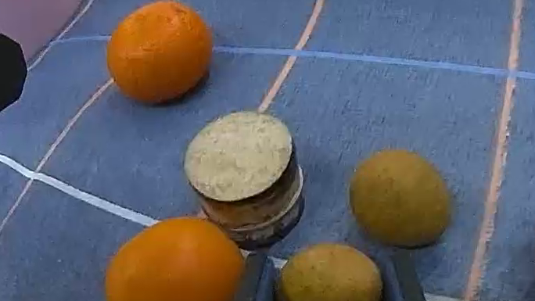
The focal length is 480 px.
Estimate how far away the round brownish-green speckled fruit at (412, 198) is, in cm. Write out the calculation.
True size ≈ 2.7 cm
Endpoints: (350, 198), (450, 198)
Size in the image = 450 − 350 = 100 px
Depth = focal length × true size / size in the image = 480 × 2.7 / 100 = 13.0 cm
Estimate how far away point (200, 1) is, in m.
0.243
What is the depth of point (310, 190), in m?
0.155
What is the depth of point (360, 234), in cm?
14.1
